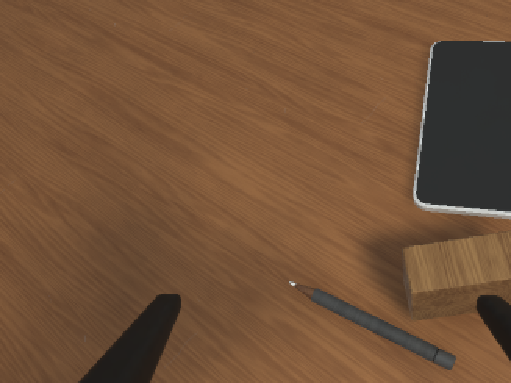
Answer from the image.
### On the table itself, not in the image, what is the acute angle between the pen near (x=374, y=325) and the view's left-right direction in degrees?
32°.

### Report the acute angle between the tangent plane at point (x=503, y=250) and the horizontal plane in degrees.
0°.

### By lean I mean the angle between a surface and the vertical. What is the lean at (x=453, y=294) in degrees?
1°.

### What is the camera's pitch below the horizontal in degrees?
56°.

